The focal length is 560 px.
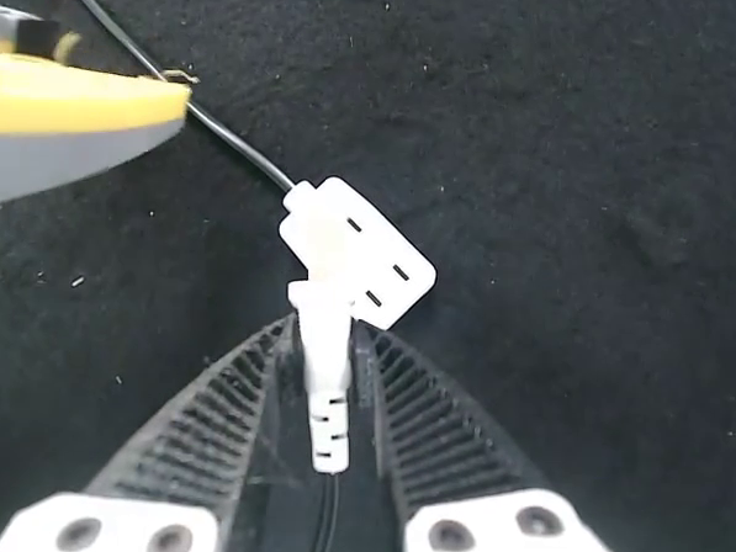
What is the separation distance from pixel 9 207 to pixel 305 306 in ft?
0.47

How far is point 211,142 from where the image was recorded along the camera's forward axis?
0.20m

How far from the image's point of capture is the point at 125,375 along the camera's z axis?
192 millimetres

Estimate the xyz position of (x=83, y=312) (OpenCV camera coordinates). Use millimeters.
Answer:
(-99, 13, 194)

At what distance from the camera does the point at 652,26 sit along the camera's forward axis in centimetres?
21.0

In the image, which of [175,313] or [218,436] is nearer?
[218,436]

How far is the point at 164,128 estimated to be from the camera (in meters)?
0.14

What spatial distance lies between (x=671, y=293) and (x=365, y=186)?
114 mm

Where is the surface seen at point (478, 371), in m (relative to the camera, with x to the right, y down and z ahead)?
(0.038, 0.033, 0.195)

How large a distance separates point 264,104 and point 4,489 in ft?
0.52

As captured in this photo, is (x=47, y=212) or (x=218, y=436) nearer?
(x=218, y=436)

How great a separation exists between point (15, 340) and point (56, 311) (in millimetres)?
17

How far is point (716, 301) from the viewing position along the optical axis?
0.20 metres

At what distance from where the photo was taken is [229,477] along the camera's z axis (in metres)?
0.08

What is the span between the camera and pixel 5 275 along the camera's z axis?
195 millimetres

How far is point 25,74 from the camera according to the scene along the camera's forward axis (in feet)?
0.35

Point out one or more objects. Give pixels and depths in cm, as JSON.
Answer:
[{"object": "white two-prong plug", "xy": [326, 399], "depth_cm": 12.7}, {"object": "white outlet socket", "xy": [365, 255], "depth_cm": 18.8}]
